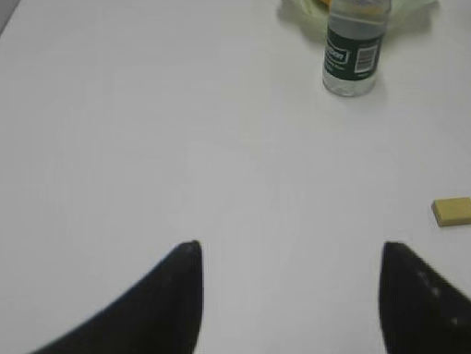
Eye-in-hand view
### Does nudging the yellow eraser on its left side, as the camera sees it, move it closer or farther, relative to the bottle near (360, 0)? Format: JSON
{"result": "farther"}

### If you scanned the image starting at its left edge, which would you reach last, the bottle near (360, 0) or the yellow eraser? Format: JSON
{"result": "the yellow eraser"}

